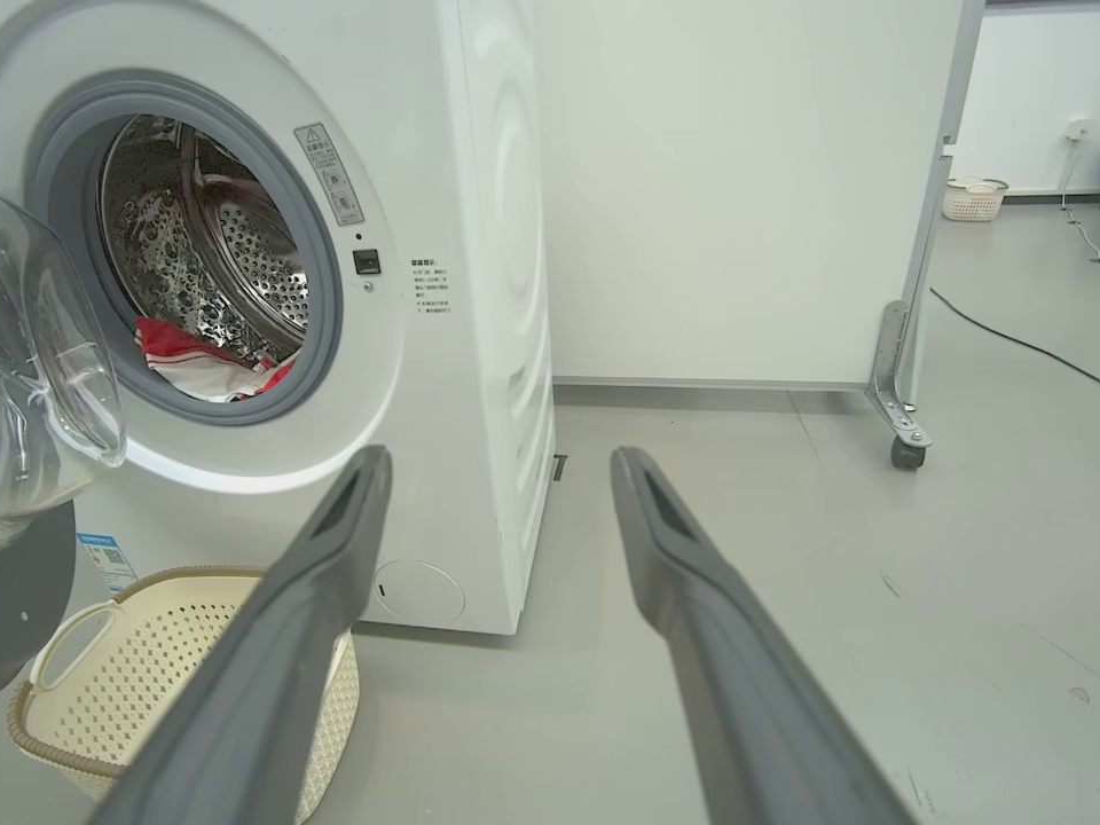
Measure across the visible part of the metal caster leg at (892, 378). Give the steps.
Real size ≈ 23.8 cm
Opposite edges: (882, 316), (907, 467)
Size in pixels = √((907 − 882)² + (467 − 316)²) = 153 px
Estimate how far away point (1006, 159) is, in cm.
209.6
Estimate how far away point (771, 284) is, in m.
0.885
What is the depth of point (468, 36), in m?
0.389
